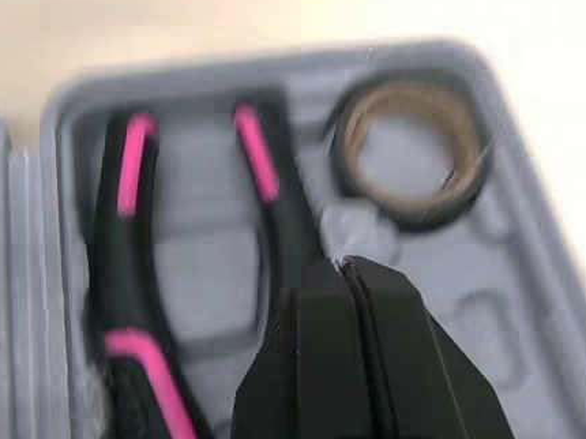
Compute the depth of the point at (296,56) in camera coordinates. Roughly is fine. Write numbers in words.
One hundred forty-three millimetres
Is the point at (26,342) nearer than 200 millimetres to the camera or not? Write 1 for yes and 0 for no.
1
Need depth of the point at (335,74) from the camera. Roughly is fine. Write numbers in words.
One hundred forty-five millimetres
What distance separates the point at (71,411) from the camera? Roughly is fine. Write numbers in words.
One hundred nine millimetres
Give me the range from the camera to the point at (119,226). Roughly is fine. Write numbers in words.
One hundred twenty-one millimetres
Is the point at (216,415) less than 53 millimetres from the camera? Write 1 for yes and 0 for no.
0
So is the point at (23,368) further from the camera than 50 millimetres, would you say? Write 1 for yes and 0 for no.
1
